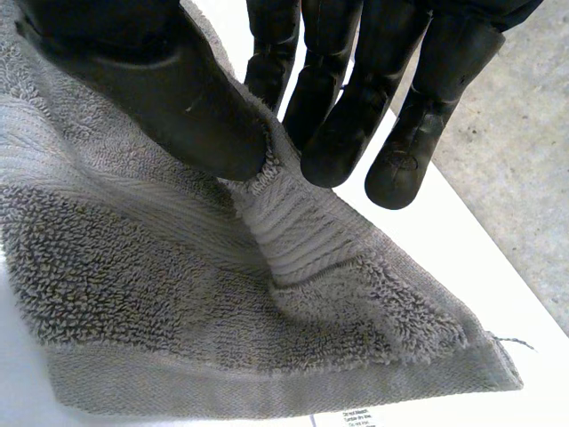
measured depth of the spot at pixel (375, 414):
21.0 centimetres
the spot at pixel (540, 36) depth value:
47.5 centimetres
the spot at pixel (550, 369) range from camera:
42.1 centimetres
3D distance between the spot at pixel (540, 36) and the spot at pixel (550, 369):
43.5 centimetres
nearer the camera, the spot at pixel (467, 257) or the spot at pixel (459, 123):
the spot at pixel (467, 257)
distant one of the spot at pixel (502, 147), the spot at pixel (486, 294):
the spot at pixel (502, 147)
